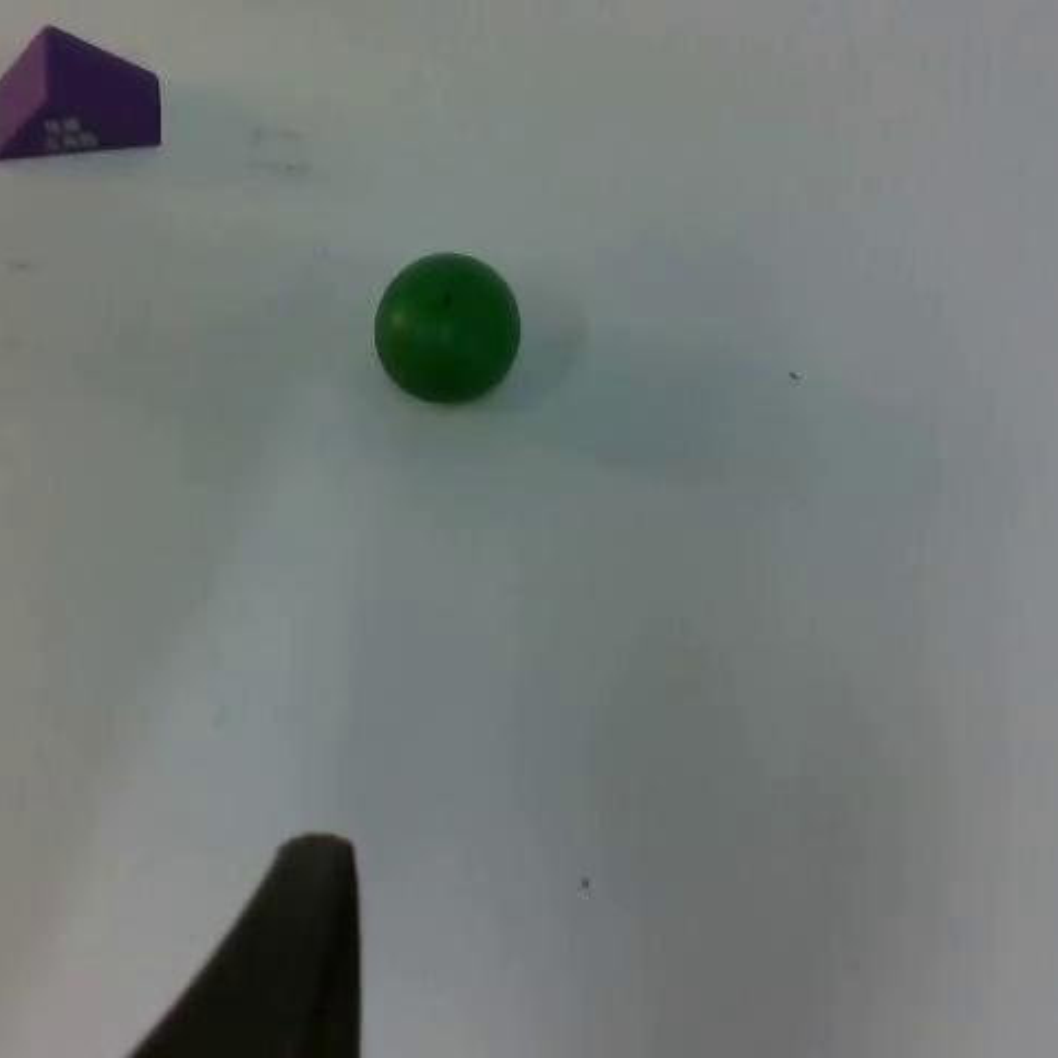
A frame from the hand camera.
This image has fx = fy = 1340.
For the green ball, the width is 4.3 cm.
The distance between the camera and the purple triangular block comes out to 44.0 cm.
Along the camera's viewing axis, the green ball is 38.8 cm out.
